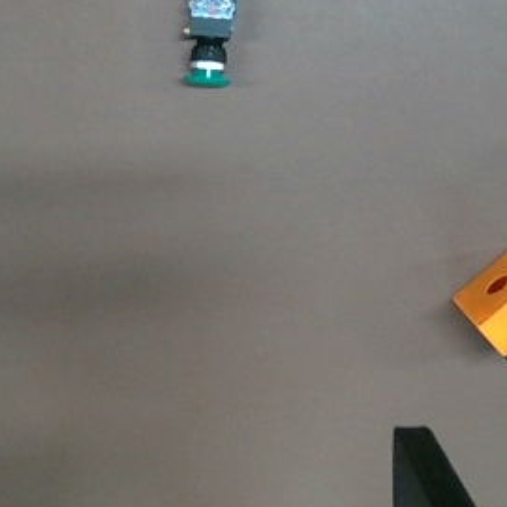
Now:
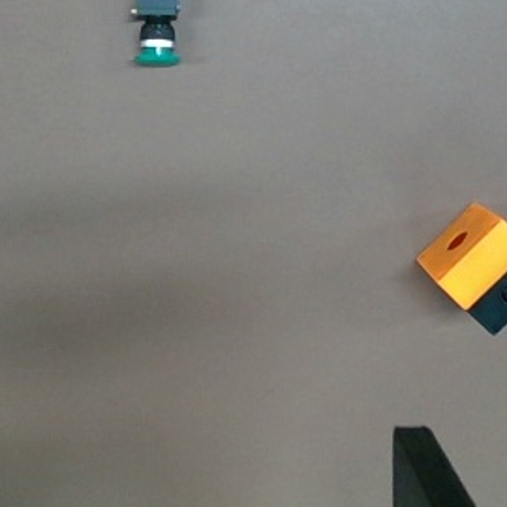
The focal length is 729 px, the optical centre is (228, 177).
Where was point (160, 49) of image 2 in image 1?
[210, 71]
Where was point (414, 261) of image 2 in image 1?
[450, 301]
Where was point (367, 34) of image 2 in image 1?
[420, 69]
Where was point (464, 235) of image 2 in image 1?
[505, 280]
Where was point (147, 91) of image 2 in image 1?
[193, 111]
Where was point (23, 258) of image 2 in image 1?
[54, 271]
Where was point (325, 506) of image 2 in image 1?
out of view
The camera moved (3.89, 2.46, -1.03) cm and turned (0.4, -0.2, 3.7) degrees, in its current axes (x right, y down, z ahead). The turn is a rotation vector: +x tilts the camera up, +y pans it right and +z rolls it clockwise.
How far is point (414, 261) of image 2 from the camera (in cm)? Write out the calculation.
Match in image 1: (450, 301)
Lens distortion: small
Corrected for the turn = (450, 301) rotated by (-0.4, 0.2, -3.7) degrees = (461, 292)
Disparity in x = 461 - 414 = 47 px
Pixels from centre = 461 - 228 = 233 px
Depth = (focal length × move right - pixels from centre × move ahead) / disparity = (729 × 3.89 - 233 × (-1.03)) / 47 = (2835.81 - (-239.99)) / 47 = 3075.8 / 47 = 65.4 cm
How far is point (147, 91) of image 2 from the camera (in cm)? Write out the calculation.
Match in image 1: (193, 111)
Lens distortion: small
Corrected for the turn = (193, 111) rotated by (-0.4, 0.2, -3.7) degrees = (192, 118)
Disparity in x = 192 - 147 = 45 px
Pixels from centre = 192 - 228 = -36 px
Depth = (focal length × move right - pixels from centre × move ahead) / disparity = (729 × 3.89 - (-36) × (-1.03)) / 45 = (2835.81 - 37.08) / 45 = 2798.73 / 45 = 62.2 cm
